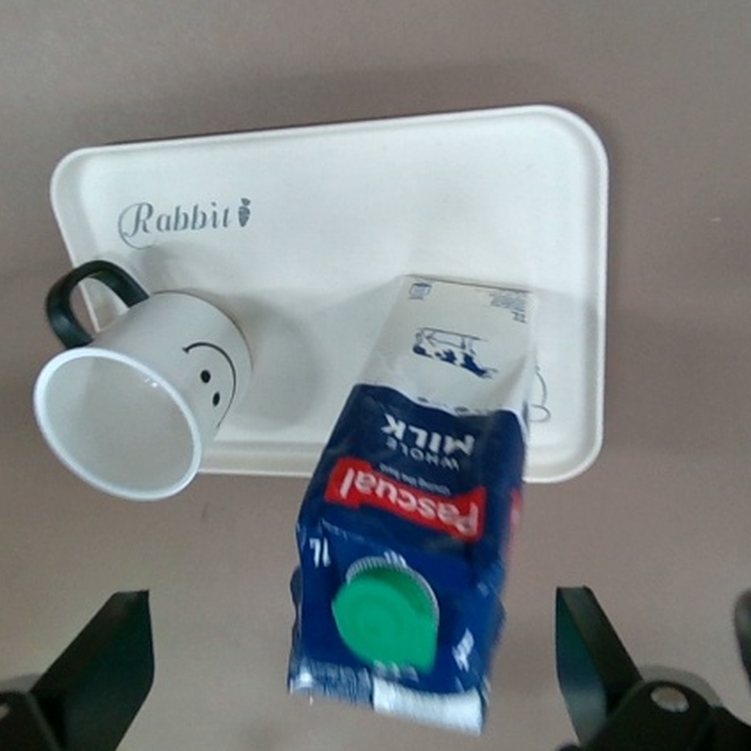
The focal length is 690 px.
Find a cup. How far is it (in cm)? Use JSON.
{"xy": [137, 395], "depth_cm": 39.9}
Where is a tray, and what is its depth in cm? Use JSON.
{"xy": [298, 227], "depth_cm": 37.8}
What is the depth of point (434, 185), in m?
0.351
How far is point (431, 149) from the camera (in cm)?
34.3
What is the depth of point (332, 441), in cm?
25.3
